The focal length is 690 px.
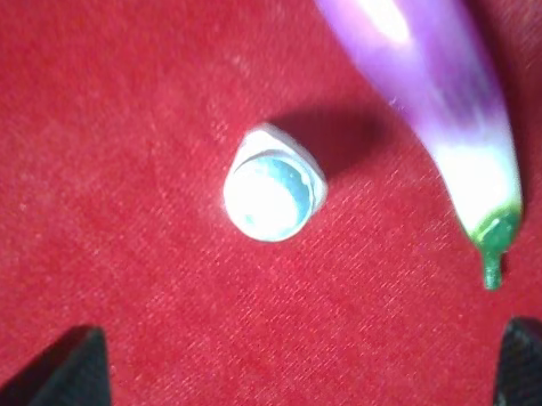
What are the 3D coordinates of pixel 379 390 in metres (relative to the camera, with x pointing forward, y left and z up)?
(0.344, -0.054, -0.093)

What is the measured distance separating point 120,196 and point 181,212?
0.098 feet

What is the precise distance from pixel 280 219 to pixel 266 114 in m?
0.096

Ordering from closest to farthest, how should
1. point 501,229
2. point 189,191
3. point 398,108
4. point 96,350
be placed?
point 96,350 < point 398,108 < point 501,229 < point 189,191

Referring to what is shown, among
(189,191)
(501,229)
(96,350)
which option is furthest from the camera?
(189,191)

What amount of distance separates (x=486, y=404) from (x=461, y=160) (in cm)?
13.4

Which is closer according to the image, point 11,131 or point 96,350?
point 96,350

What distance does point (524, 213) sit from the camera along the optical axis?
12.86 inches

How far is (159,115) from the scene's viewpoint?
320 millimetres

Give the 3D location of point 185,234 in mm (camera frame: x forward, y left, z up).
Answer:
(332, 41, -15)

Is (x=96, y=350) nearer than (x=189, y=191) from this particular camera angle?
Yes

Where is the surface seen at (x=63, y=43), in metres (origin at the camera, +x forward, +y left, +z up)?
(0.315, 0.093, 0.072)

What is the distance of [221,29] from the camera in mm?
313

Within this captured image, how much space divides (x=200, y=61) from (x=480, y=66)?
0.123m

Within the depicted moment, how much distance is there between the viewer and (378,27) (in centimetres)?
26.6

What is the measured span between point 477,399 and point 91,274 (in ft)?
0.653

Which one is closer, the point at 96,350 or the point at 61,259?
the point at 96,350

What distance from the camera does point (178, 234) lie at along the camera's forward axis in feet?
1.088

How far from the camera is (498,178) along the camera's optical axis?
290mm

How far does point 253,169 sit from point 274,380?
15.0 cm

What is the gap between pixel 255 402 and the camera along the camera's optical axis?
34.7 centimetres

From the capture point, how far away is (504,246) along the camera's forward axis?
314 mm

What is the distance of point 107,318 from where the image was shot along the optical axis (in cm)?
34.1
